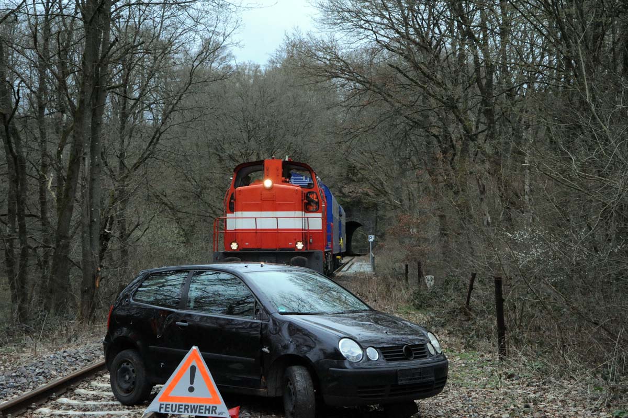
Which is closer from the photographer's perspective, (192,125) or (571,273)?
(571,273)

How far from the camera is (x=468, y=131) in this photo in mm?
19641

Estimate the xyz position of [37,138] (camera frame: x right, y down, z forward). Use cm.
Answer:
(-1033, -264, 2316)

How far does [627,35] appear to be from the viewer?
10914 mm

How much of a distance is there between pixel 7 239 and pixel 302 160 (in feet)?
73.7

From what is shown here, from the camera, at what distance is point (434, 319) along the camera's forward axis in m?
13.5

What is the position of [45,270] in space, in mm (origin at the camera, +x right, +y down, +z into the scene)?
(-9577, 2201, 22094)

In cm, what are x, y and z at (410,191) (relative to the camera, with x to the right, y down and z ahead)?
(454, -82, 2930)

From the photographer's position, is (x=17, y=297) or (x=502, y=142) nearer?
(x=502, y=142)

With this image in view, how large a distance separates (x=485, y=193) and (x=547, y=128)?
3081 mm

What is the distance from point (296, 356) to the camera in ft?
19.5

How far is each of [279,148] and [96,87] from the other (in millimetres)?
22673

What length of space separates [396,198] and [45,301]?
19.8 m

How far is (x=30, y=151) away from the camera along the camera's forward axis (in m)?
22.7

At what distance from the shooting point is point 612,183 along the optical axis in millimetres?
8086

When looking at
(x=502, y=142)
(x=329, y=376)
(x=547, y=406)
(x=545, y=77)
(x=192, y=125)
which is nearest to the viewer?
(x=329, y=376)

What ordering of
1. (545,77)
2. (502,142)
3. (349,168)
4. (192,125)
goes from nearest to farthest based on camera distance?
(545,77) < (502,142) < (192,125) < (349,168)

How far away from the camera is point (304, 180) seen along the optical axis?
18.8m

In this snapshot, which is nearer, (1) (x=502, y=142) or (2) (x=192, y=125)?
(1) (x=502, y=142)

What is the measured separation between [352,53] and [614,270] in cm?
1535

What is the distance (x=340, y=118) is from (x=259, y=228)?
66.1 ft

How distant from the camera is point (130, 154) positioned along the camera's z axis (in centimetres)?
2553

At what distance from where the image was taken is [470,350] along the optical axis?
35.3 ft
